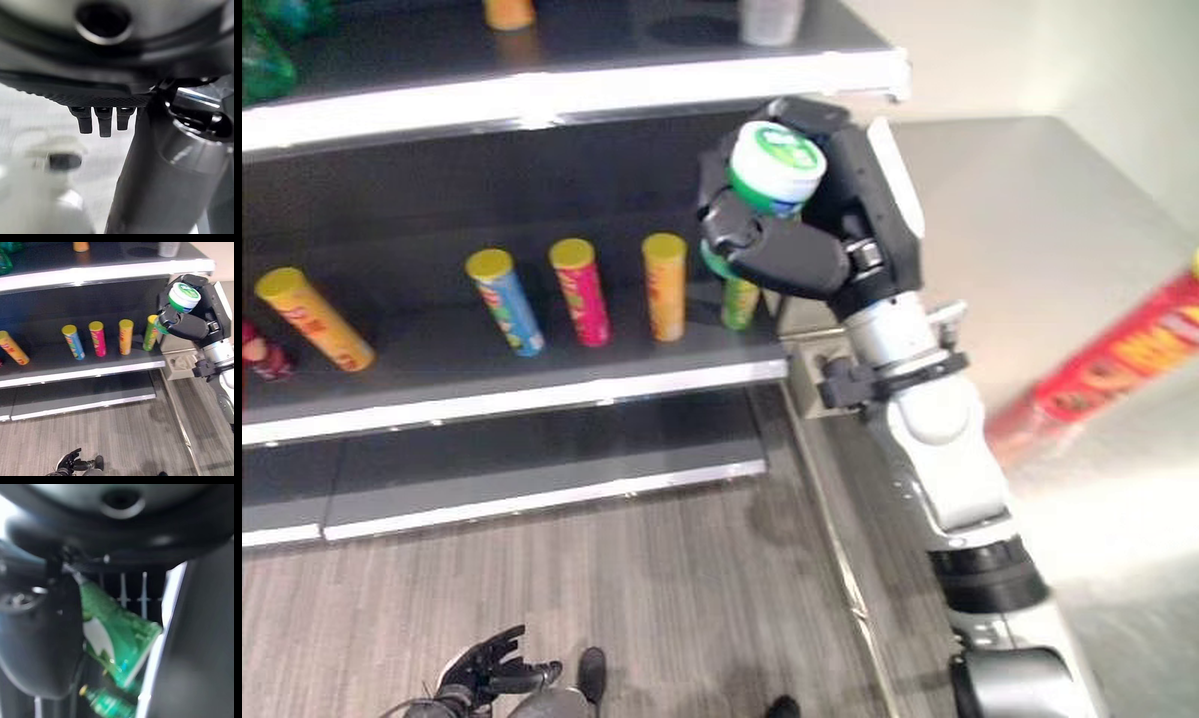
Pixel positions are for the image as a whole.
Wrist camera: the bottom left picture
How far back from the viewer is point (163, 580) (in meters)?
0.102

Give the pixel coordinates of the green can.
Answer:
(115, 644)

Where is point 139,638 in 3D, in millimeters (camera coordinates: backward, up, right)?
(-94, -24, 14)

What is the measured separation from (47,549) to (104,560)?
2.1 centimetres

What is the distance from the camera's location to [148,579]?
0.102 m

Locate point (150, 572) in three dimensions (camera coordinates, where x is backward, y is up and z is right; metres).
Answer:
(-0.092, 0.018, 0.021)

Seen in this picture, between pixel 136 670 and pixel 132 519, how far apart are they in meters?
0.082

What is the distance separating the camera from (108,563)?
0.221ft

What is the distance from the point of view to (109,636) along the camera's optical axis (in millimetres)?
94

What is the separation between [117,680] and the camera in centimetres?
9.0

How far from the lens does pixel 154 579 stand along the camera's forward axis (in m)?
0.101

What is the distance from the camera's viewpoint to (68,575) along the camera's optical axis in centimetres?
6.9

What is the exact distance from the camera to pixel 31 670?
70mm

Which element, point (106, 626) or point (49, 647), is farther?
point (106, 626)

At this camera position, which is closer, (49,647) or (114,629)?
(49,647)

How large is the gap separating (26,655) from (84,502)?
0.210 feet
